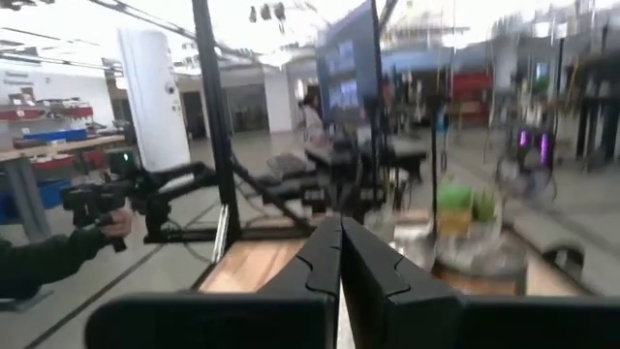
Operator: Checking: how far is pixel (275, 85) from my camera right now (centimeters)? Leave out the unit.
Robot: 486.3
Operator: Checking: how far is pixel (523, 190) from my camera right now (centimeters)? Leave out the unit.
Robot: 348.5
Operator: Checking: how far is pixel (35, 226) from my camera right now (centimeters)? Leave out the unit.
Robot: 286.2
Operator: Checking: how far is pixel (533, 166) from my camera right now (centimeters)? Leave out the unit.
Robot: 351.0
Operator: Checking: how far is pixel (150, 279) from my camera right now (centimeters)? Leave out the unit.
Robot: 247.8
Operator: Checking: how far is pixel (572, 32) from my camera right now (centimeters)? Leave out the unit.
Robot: 442.6
